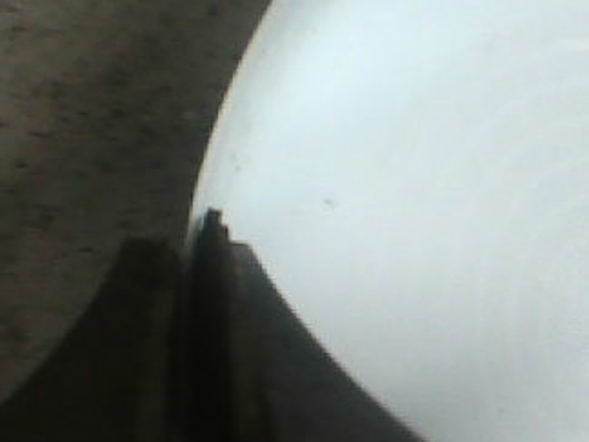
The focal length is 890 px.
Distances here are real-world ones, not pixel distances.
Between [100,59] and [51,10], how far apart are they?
0.66 inches

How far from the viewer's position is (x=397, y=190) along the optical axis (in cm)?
17.6

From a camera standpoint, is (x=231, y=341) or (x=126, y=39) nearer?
(x=231, y=341)

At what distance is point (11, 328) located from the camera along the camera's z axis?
0.19 metres

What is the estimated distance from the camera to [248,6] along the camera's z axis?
8.94 inches

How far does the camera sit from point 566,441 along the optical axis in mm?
196

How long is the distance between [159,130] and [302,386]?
13.5 centimetres

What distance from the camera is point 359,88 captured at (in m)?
0.17

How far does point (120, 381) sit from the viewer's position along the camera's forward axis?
3.30 inches

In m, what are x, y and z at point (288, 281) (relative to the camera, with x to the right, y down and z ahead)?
(-0.001, 0.011, 0.167)

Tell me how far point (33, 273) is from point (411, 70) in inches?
3.64

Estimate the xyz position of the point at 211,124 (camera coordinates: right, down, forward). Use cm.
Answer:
(-2.0, -2.3, 21.8)

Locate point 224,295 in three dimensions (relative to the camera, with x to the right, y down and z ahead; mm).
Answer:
(-8, 9, 105)

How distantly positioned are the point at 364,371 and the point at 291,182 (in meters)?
0.04

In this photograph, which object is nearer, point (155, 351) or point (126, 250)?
point (155, 351)

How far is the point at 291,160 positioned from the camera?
0.16 metres

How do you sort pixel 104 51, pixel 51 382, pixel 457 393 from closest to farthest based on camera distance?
pixel 51 382 → pixel 457 393 → pixel 104 51

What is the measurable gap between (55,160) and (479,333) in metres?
0.10

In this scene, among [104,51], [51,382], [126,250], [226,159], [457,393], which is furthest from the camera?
[104,51]

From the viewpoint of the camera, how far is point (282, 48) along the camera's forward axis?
6.21 inches

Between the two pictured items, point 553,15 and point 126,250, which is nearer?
point 126,250

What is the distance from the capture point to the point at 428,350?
0.598 feet
